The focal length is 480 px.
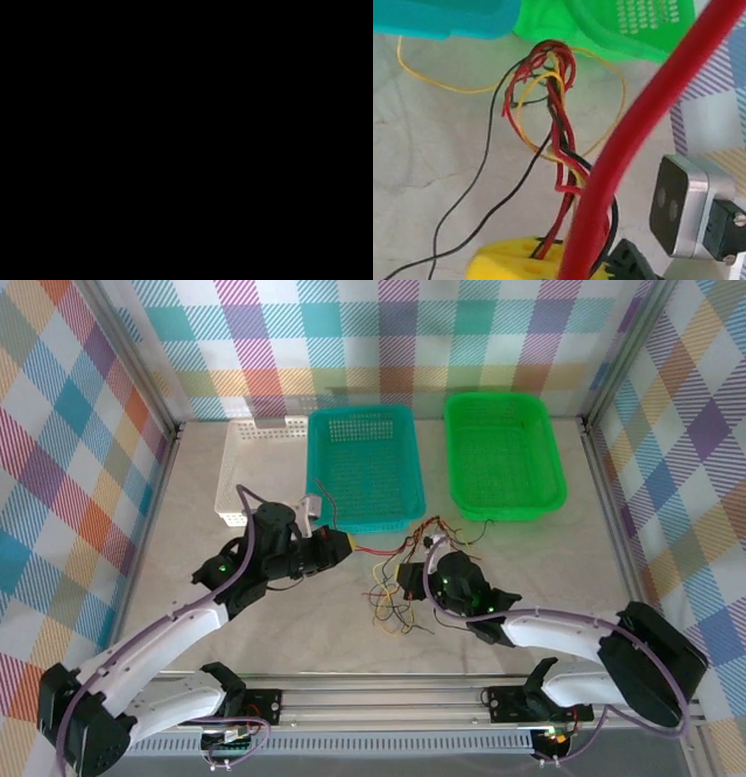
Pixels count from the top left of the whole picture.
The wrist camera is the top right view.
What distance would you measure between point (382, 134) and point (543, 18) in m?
0.164

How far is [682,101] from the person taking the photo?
78.1 centimetres

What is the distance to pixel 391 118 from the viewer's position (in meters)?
0.324

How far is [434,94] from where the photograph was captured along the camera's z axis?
0.359m

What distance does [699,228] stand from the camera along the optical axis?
211mm

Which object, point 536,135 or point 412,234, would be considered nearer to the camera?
point 412,234

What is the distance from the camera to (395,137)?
32.4 centimetres

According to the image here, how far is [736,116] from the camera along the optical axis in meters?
0.729

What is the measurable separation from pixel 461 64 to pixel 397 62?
61 mm

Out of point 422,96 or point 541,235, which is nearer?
point 422,96

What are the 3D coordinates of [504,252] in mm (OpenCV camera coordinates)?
(-26, 53, 222)

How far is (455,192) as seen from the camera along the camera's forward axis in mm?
357

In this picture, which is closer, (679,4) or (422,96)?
(422,96)

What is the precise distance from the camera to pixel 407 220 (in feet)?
1.045

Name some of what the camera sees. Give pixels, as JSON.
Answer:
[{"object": "knot", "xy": [547, 95]}]

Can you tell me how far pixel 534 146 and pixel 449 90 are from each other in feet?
0.322

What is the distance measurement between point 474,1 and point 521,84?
0.157 metres

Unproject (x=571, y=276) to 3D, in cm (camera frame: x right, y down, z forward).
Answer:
(0.1, 1.7, 6.0)
